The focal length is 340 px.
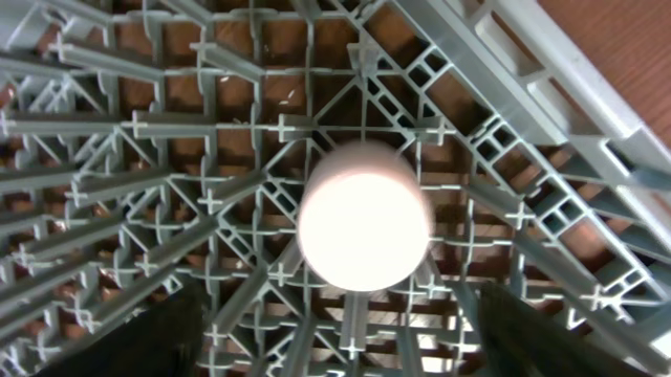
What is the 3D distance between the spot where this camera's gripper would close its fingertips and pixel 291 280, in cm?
16.1

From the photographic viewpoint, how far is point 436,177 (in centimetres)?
24.0

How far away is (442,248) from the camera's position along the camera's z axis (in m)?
0.249

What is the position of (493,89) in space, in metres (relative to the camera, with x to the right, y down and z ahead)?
(0.093, -0.056, 0.196)

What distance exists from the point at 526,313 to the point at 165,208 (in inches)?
9.79

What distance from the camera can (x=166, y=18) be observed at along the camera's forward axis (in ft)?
0.775

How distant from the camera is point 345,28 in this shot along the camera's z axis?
0.229m

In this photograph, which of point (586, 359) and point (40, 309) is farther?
point (40, 309)

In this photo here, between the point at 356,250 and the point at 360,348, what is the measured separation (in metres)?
0.084

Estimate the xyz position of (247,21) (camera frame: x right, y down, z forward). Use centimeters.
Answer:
(-5.8, -11.4, 23.3)

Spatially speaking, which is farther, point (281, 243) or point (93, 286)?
point (93, 286)

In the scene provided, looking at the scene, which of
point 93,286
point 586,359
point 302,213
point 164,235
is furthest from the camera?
point 93,286

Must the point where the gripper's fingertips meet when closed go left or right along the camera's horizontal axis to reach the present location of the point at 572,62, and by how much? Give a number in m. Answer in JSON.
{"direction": "right", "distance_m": 0.096}

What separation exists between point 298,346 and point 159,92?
20.5 cm

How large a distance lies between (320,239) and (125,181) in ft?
0.474

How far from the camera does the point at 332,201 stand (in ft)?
0.467

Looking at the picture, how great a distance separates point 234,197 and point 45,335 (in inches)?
9.63

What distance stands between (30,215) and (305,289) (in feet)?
0.746

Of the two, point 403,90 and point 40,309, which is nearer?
point 403,90

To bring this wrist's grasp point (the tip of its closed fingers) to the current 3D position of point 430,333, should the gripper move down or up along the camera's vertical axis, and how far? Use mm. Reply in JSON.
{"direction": "down", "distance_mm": 74}

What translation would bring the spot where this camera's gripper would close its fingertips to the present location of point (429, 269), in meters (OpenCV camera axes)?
(0.049, 0.007, 0.075)

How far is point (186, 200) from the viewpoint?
256 millimetres

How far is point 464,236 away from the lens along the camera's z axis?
238 mm

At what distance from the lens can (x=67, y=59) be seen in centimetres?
17.0

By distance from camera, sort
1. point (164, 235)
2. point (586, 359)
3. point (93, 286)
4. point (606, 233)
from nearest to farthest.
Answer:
1. point (586, 359)
2. point (606, 233)
3. point (164, 235)
4. point (93, 286)

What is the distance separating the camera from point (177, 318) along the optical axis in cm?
9.0

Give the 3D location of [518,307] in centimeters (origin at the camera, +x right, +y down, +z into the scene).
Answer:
(4.5, 2.9, 8.2)
